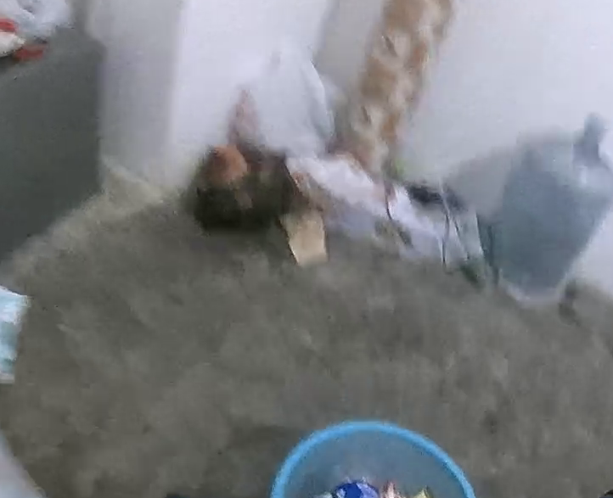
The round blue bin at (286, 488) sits 54.8 cm from the camera.
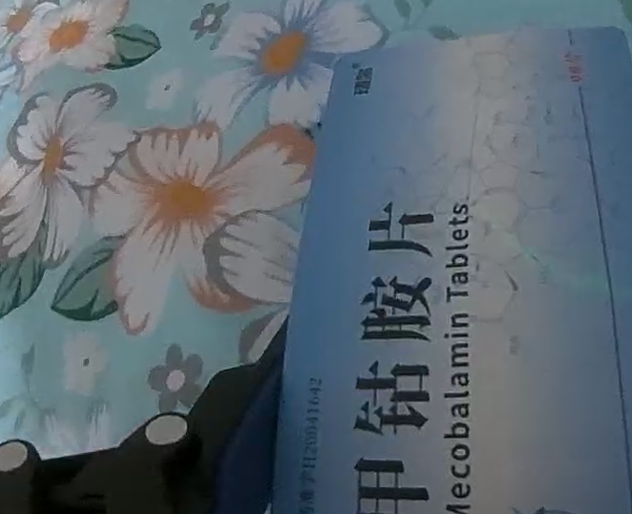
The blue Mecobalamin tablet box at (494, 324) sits 9.5 cm from the camera.
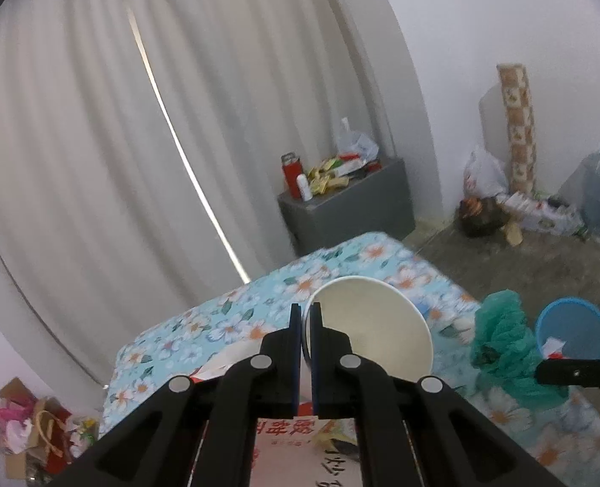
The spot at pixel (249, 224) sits 113.7 cm from the camera.
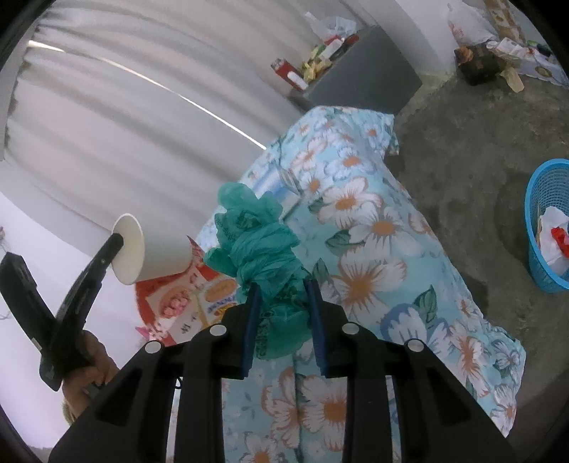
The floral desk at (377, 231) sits 16.8 cm from the camera.
